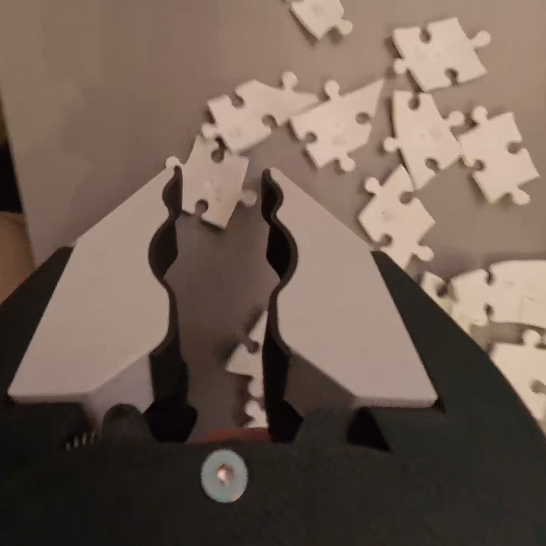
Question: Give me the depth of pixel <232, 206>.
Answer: 15.2 cm

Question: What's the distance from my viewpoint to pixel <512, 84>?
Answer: 16.5 cm

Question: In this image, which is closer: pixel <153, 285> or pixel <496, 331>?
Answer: Pixel <153, 285>

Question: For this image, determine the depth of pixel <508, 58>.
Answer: 16.4 cm

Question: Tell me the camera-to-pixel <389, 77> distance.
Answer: 15.7 cm

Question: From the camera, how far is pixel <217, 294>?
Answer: 15.7 cm

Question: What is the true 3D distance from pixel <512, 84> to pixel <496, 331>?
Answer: 10.2 cm

